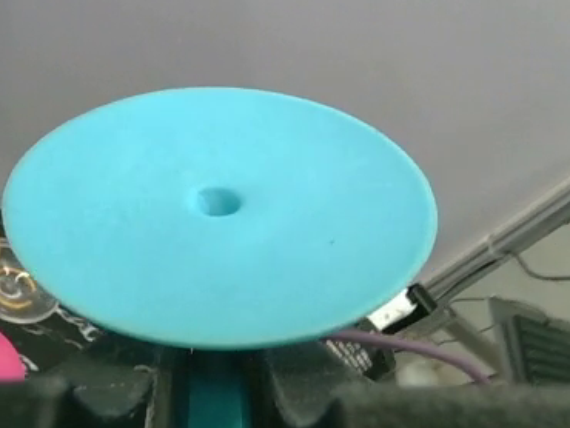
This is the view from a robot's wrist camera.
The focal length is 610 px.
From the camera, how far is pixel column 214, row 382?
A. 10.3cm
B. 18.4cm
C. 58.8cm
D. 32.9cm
A. 10.3cm
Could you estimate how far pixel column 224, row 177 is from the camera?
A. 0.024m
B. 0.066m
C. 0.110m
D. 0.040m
C. 0.110m
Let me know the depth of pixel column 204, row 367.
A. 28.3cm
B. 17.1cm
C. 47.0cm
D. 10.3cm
D. 10.3cm
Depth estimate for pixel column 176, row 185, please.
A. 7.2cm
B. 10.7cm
B. 10.7cm
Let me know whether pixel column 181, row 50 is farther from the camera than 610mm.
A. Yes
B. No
A. Yes
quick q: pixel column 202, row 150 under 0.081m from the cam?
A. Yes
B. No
B. No
